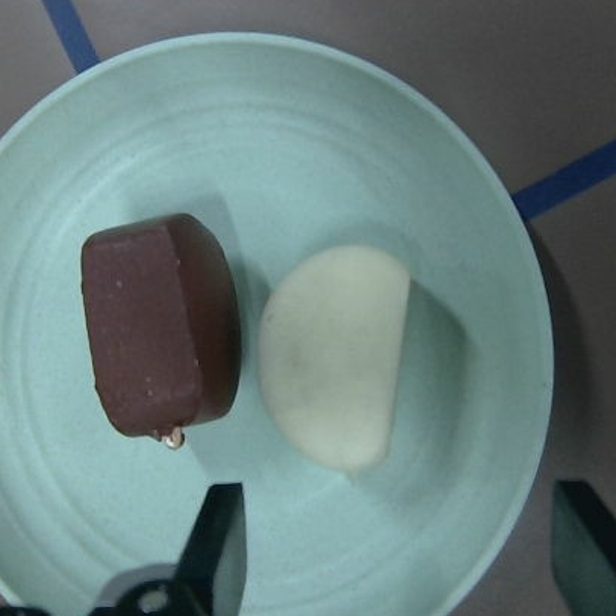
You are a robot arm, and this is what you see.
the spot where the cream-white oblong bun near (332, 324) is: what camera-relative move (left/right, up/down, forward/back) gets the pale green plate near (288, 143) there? 1.5 centimetres to the right, 5.7 centimetres down and 3.9 centimetres back
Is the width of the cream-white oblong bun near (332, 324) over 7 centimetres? no
